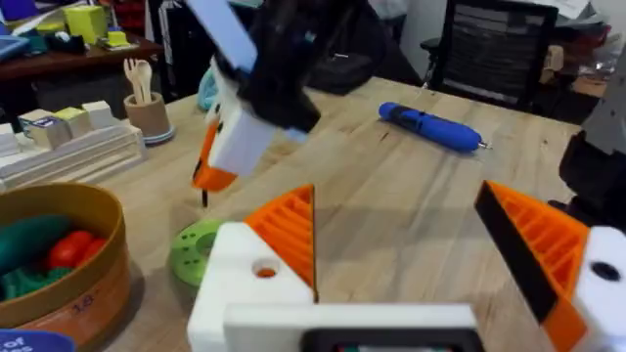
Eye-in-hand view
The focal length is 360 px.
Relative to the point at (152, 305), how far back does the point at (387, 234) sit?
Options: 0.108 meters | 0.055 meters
0.108 meters
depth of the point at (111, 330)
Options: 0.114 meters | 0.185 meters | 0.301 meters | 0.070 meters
0.301 meters
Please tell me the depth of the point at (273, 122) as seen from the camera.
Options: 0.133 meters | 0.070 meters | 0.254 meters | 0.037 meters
0.254 meters
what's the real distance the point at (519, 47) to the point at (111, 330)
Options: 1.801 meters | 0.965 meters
1.801 meters
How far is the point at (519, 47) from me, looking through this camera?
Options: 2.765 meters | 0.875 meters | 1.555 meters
1.555 meters
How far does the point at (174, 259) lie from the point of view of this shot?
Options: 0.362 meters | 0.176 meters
0.362 meters
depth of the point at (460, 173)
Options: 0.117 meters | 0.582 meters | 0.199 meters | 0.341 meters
0.582 meters
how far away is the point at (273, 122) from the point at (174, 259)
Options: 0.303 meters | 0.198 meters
0.198 meters
